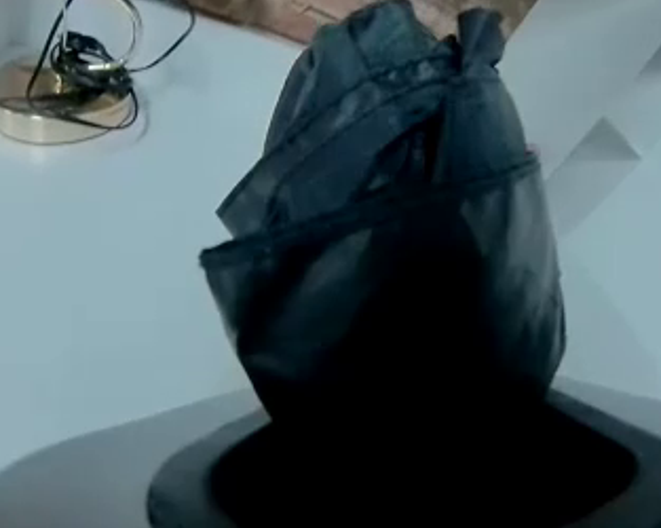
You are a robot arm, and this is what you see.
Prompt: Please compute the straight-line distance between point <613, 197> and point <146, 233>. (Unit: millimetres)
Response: 773 millimetres

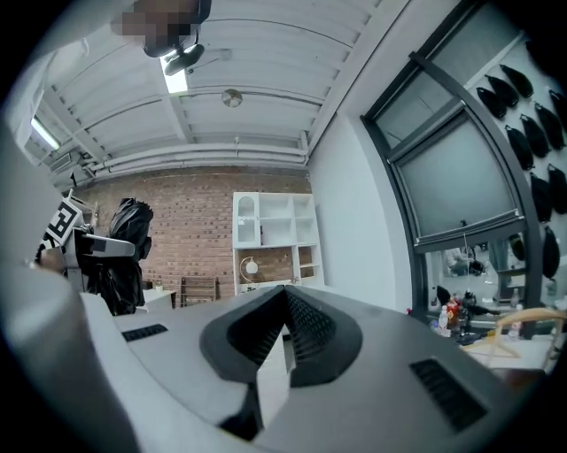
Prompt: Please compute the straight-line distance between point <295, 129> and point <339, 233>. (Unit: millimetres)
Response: 1685 millimetres

